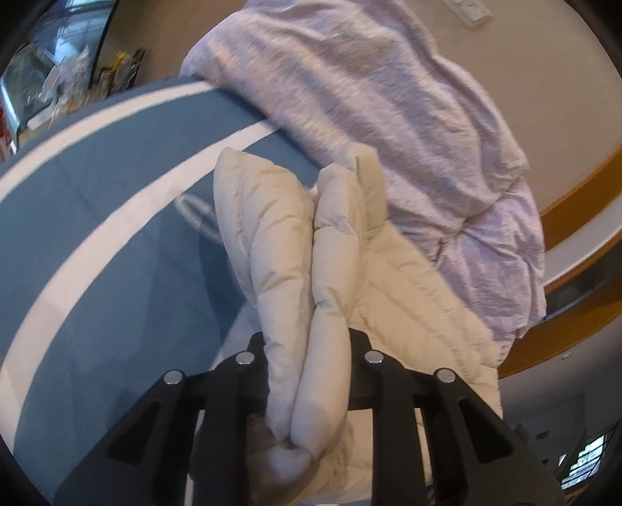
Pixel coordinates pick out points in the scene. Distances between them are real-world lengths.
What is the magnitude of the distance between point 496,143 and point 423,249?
0.872ft

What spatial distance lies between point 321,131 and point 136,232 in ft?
0.96

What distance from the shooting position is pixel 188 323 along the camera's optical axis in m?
0.15

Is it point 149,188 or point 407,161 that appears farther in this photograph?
point 407,161

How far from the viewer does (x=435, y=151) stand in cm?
33.9

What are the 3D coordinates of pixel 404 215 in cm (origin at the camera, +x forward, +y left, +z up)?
(39.8, -16.9, 6.7)

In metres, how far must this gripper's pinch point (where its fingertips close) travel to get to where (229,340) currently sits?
0.07

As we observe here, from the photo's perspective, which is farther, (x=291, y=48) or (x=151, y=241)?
(x=291, y=48)

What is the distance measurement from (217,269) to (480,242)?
531 millimetres

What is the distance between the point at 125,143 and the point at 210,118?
12.9cm

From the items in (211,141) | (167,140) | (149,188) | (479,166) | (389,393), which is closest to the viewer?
(389,393)

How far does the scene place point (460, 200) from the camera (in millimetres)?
381

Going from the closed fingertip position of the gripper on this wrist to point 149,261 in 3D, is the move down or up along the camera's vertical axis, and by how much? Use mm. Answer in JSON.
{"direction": "up", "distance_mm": 29}

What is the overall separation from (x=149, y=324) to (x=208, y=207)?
0.12 metres

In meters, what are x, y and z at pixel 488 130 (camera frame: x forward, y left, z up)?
(0.302, -0.326, 0.224)

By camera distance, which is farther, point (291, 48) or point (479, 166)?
point (479, 166)

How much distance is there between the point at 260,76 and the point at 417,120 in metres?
0.26

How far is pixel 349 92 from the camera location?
30.5cm

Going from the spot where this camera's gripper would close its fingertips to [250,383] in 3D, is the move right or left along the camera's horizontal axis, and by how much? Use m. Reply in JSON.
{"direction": "left", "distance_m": 0.020}

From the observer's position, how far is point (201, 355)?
5.57 inches

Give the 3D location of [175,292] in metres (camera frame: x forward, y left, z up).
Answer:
(0.151, 0.096, -0.028)

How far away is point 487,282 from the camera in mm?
445

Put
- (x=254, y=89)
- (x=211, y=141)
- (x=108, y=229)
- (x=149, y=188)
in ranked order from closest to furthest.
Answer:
1. (x=108, y=229)
2. (x=149, y=188)
3. (x=211, y=141)
4. (x=254, y=89)

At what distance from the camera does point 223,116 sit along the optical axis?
0.912 ft

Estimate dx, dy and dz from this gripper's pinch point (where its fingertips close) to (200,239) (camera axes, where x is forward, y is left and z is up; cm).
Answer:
(5.3, 9.0, 4.7)

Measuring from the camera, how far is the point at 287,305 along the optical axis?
87mm

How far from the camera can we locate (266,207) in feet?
0.34
